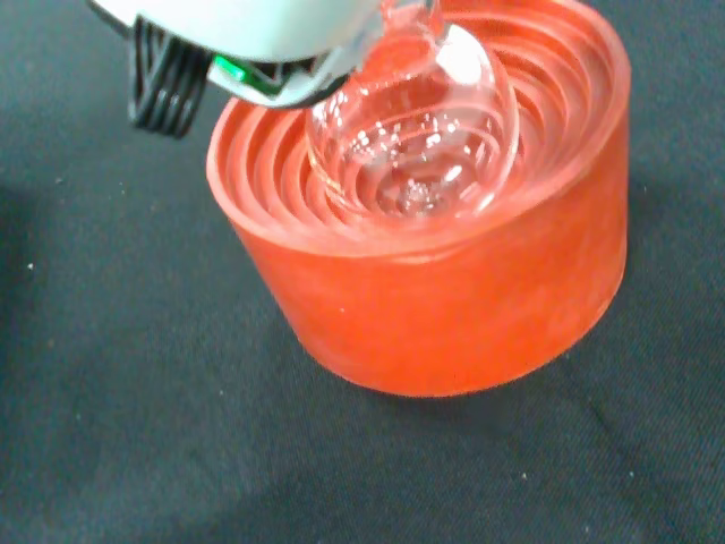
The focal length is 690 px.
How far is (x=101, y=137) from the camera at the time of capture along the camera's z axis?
0.283m

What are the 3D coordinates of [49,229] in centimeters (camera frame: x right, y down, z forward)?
(-11.3, -1.6, 24.9)

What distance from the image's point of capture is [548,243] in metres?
0.133

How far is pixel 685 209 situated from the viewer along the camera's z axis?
0.179m

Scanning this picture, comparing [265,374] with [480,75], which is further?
[265,374]

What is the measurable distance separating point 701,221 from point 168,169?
178 millimetres

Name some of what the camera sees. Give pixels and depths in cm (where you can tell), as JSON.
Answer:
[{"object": "stand", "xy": [453, 306], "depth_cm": 13.7}, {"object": "glass bulb", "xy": [415, 128]}]

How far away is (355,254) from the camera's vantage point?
128 millimetres

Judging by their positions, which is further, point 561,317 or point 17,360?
point 17,360

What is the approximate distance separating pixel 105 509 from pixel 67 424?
31 millimetres

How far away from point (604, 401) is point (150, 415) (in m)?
0.112

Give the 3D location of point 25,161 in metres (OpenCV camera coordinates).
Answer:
(-0.139, -0.046, 0.286)

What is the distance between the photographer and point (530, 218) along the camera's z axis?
12.6 cm

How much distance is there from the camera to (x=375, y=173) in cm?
15.4

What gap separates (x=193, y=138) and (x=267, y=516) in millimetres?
159

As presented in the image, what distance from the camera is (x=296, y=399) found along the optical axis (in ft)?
0.562

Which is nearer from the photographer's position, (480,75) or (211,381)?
(480,75)

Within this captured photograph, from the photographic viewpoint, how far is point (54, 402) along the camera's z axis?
0.192m
